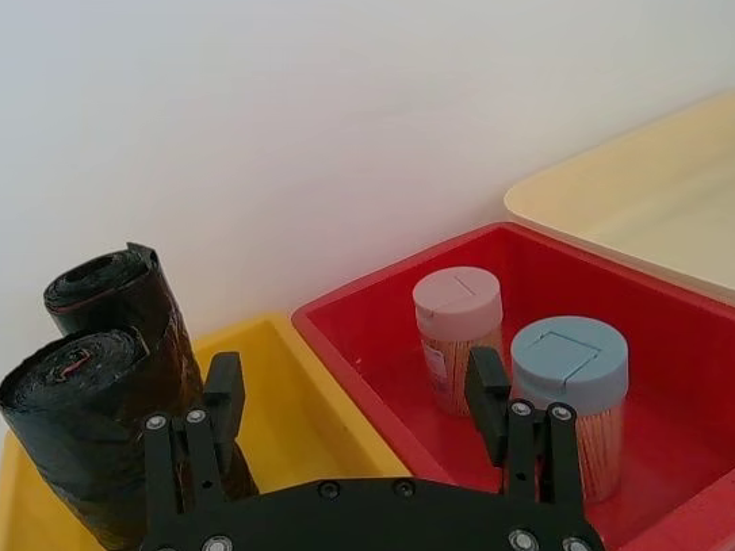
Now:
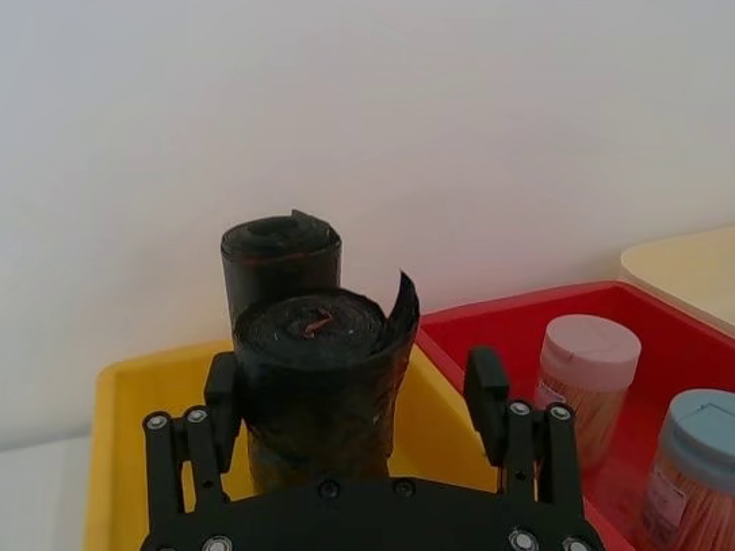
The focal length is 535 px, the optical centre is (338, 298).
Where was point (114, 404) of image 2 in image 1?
[20, 458]
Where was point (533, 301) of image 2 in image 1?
[416, 263]
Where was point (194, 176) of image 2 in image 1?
[48, 228]
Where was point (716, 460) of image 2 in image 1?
[549, 387]
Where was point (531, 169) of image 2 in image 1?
[383, 138]
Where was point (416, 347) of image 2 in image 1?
[299, 336]
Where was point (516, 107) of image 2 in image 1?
[346, 84]
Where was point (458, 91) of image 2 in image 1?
[281, 84]
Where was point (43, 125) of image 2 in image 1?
out of view
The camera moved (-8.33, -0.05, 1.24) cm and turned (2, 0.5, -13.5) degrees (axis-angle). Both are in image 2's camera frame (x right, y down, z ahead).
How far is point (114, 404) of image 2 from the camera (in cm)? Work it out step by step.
In image 1: (20, 458)
Lens distortion: small
Corrected for the turn = (20, 458) rotated by (-2, -0.5, 13.5) degrees = (-20, 399)
Parallax in x = -20 - 114 = -134 px
Pixels from centre = -20 - 338 = -358 px
Depth = (focal length * move right - pixels from centre * move ahead) / parallax = (535 * (-8.33) - (-358) * 1.24) / (-134) = (-4456.55 - (-443.92)) / (-134) = -4012.63 / (-134) = 29.9 cm
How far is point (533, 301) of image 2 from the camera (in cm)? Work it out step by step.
In image 1: (416, 263)
Lens distortion: small
Corrected for the turn = (416, 263) rotated by (-2, -0.5, 13.5) degrees = (415, 300)
Parallax in x = 415 - 533 = -118 px
Pixels from centre = 415 - 338 = 77 px
Depth = (focal length * move right - pixels from centre * move ahead) / parallax = (535 * (-8.33) - 77 * 1.24) / (-118) = (-4456.55 - 95.48) / (-118) = -4552.03 / (-118) = 38.6 cm
